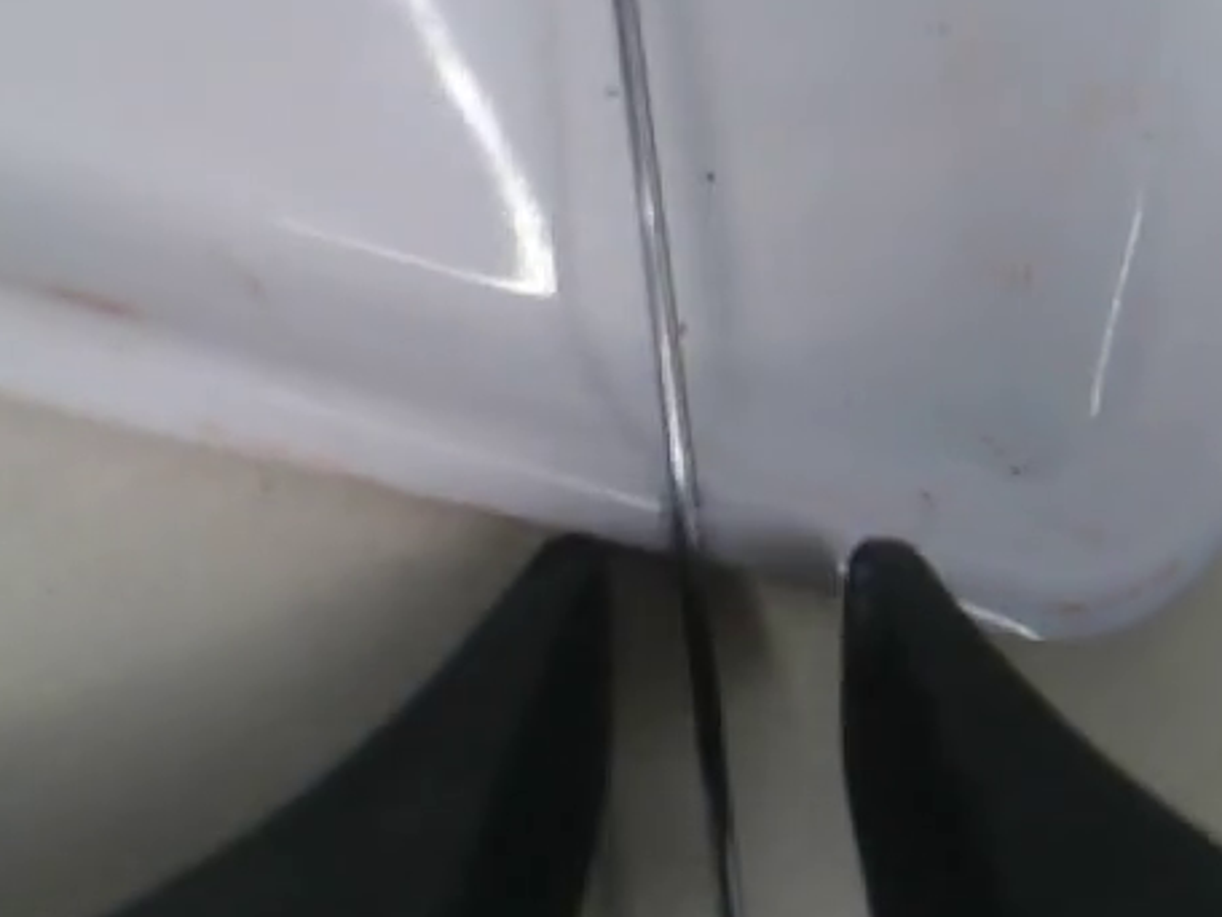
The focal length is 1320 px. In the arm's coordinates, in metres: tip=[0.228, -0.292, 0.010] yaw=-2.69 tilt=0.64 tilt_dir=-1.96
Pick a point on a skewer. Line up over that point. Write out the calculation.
Skewer: at (636, 130)
Where the gripper would land: (689, 614)
Error right in the image ≈ -0.005 m
Error up in the image ≈ 0.047 m
Image right, in the arm's axes = (cos(yaw), sin(yaw)) = (cos(-2.69), sin(-2.69)) = (-0.900, -0.436)
Image up, in the arm's axes = (-sin(yaw), cos(yaw)) = (0.436, -0.900)
Move = error right * image right + error up * image up = -0.005 * (-0.900, -0.436) + 0.047 * (0.436, -0.900) = (0.025, -0.040) m
Goal = tip + move = (0.228, -0.292) + (0.025, -0.040) = (0.253, -0.332) m
Distance to move = sqrt(0.025^2 + (-0.040)^2) = 0.047 m
Already lined up (within 0.02 m)? 0.047 >= 0.02, so no
